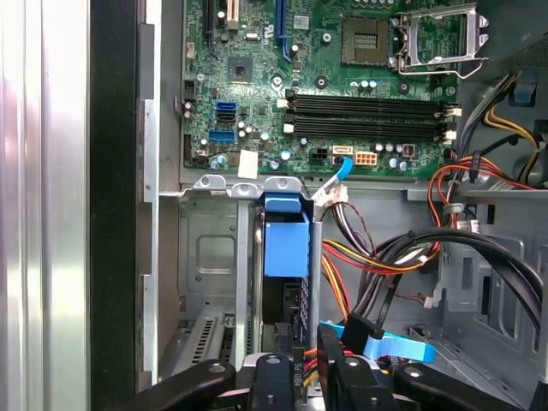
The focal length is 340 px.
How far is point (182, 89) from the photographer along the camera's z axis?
29.4 centimetres

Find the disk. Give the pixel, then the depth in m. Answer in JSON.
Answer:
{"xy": [284, 244], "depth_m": 0.165}

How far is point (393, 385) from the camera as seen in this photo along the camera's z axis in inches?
4.24

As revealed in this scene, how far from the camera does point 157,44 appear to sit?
0.15 meters

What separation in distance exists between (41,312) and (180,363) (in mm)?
184

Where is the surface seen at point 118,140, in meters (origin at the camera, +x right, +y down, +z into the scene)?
(-0.066, -0.029, 0.143)

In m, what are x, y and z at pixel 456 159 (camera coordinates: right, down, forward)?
(0.169, -0.046, 0.311)

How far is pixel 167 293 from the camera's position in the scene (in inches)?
10.54

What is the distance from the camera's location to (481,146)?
327 millimetres

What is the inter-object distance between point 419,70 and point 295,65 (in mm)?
113

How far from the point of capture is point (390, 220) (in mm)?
327

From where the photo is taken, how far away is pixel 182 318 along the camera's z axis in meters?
0.32

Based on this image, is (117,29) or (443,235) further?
(443,235)

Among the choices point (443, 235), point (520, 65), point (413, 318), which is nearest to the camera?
point (443, 235)

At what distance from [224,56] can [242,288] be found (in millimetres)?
220

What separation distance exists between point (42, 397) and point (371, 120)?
407mm

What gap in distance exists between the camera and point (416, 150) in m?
0.31

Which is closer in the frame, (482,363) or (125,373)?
(125,373)
